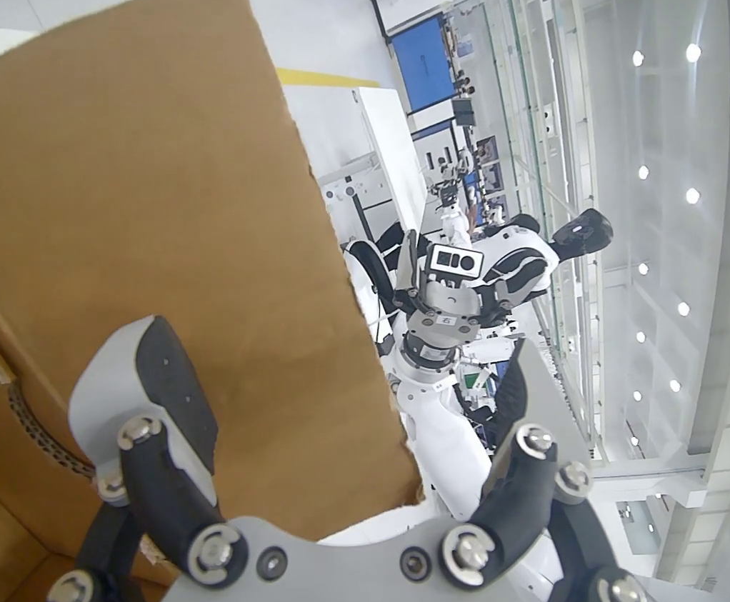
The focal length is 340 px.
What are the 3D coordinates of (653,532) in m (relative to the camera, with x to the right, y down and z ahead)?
(5.459, 4.357, 5.982)

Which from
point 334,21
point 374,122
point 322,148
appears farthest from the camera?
point 334,21

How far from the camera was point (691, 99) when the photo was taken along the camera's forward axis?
5707 mm

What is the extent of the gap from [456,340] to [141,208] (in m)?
0.309

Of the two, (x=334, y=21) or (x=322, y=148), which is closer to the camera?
(x=322, y=148)

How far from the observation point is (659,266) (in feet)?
20.636

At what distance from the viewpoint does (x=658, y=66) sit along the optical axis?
5.843m

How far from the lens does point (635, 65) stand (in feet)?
19.633

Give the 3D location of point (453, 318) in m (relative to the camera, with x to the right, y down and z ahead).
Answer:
(0.088, 0.018, 0.344)

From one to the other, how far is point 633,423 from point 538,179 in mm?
5239

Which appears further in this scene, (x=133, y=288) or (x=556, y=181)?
(x=556, y=181)

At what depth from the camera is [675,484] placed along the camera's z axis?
557.5cm

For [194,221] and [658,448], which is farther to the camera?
[658,448]

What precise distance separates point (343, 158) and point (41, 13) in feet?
6.937

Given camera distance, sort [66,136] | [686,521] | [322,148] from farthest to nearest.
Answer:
[686,521], [322,148], [66,136]

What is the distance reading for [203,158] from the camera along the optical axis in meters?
0.120

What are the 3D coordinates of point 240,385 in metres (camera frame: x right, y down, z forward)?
(-0.053, 0.036, 0.141)

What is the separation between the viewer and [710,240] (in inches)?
230.39

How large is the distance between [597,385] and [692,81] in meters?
5.460

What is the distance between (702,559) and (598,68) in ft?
29.876

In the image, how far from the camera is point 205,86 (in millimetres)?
116

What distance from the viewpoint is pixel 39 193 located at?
11.0 centimetres

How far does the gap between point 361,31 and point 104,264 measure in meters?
5.427
